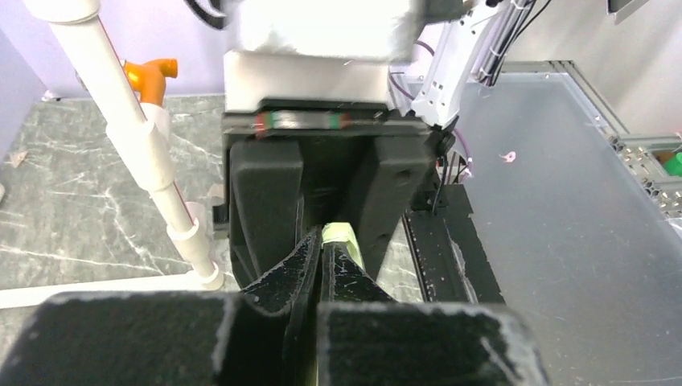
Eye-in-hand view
farther from camera (the spot at x=272, y=327 vs the spot at x=615, y=97): spot at x=615, y=97
sensor-to-spot at x=590, y=28 distance (cm): 89
the spot at x=445, y=315 depth (cm): 3
distance between the spot at x=445, y=315 and the spot at x=615, y=97 (cm): 132
range to the spot at x=340, y=178 (cm): 14
